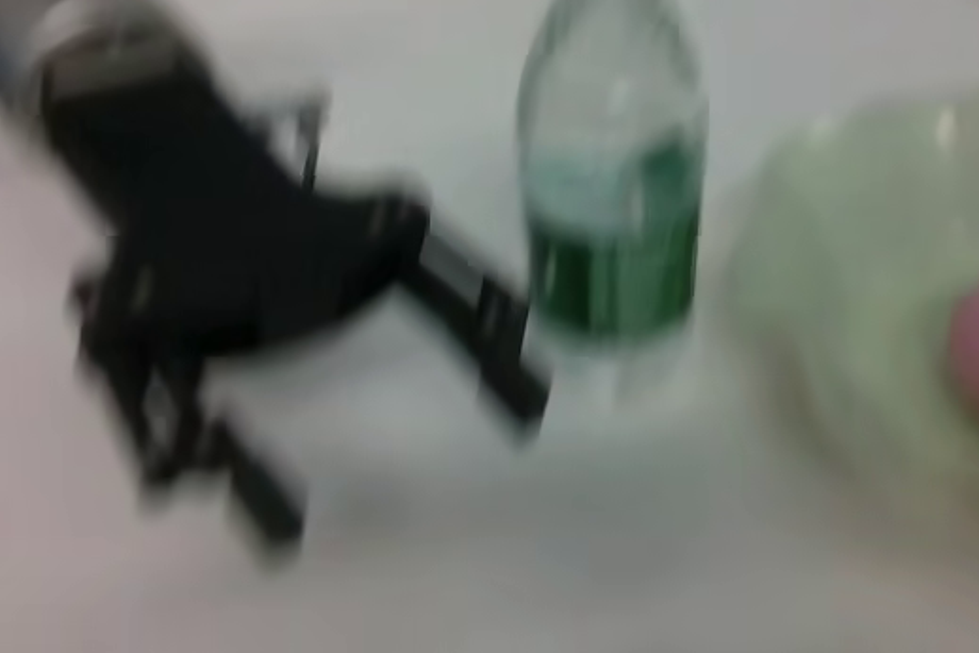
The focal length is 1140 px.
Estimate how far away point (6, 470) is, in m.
0.38
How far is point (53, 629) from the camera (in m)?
0.34
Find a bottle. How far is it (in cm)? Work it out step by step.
Position in the image: (612, 216)
Edge pixels: (517, 117), (708, 117)
Size in the image = 708 − 517 = 191 px
Real size ≈ 5.8 cm
Distance = focal length × real size / size in the image = 1140 × 5.8 / 191 = 34.6 cm
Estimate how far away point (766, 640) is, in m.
0.33
